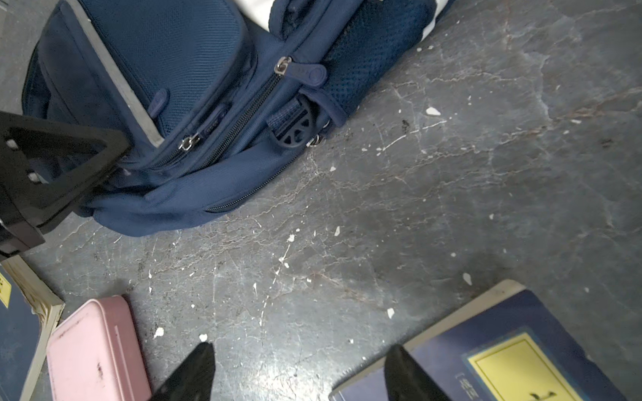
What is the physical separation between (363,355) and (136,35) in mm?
307

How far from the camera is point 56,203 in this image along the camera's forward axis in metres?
0.152

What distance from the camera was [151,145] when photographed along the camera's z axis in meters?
0.188

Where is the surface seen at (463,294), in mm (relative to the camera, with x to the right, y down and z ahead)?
(87, 54, 163)

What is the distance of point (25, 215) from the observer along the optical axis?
13.8 centimetres

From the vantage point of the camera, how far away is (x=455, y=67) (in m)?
0.186

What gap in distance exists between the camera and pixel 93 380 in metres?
0.200

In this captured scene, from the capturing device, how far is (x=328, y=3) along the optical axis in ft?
0.558

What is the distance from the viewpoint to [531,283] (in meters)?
0.155

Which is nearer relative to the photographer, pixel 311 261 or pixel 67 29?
pixel 311 261

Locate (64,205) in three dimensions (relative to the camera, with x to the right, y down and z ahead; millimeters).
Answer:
(-172, 3, 157)

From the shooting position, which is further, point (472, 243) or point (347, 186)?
point (347, 186)

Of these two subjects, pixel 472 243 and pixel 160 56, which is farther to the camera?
pixel 160 56

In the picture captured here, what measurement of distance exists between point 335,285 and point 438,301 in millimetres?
67

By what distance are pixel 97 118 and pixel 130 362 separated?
20.6 cm

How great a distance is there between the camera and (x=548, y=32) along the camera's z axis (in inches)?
6.85

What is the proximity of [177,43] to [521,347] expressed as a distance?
0.958ft
